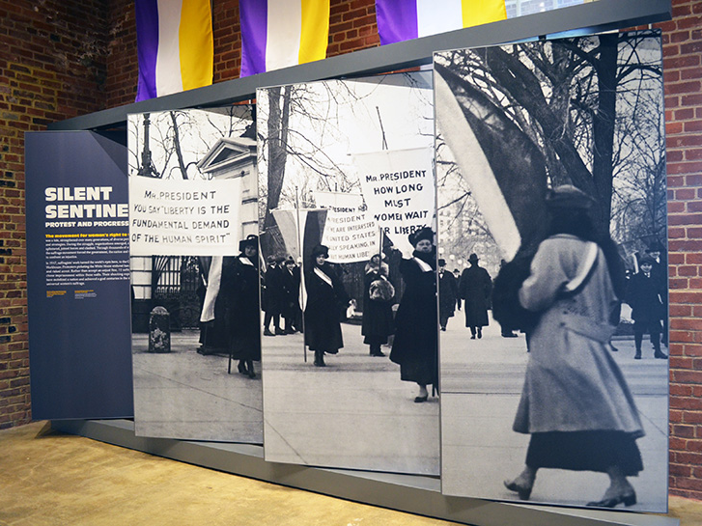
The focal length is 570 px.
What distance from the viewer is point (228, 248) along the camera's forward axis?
384cm

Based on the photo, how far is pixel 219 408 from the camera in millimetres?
3886

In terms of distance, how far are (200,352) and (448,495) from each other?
1932 mm

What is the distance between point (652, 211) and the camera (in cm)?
258

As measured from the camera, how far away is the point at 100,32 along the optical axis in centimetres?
592

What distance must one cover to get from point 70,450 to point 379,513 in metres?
2.59

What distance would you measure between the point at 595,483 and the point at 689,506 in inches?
39.0

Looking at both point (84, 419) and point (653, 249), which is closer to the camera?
point (653, 249)

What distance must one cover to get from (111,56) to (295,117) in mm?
3650

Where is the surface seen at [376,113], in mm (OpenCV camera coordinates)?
(141, -840, 3190)

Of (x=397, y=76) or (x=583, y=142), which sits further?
(x=397, y=76)

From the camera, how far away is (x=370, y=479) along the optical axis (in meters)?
3.26

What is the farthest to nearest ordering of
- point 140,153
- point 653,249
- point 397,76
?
point 140,153 > point 397,76 > point 653,249

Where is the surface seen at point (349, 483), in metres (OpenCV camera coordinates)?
(-0.01, 1.29, 3.33)

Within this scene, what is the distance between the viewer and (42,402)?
14.8 feet

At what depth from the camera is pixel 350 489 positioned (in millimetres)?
3328

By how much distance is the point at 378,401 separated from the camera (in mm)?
3240

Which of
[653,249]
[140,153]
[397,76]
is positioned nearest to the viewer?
[653,249]

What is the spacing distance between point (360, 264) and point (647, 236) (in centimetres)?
147

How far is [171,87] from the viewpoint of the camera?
4.95 metres

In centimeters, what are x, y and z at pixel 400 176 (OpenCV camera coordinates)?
(27, -48, 316)

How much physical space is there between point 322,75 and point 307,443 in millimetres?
2191

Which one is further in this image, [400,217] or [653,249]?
[400,217]
